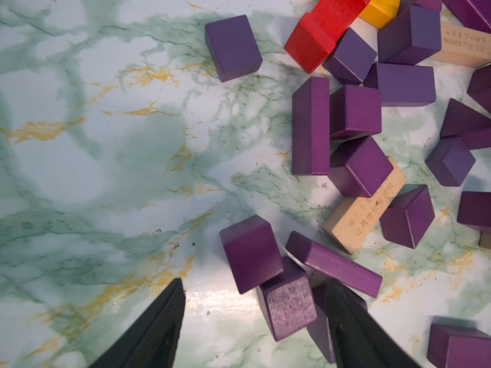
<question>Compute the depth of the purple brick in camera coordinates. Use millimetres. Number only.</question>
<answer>121</answer>
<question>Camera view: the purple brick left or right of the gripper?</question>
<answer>right</answer>
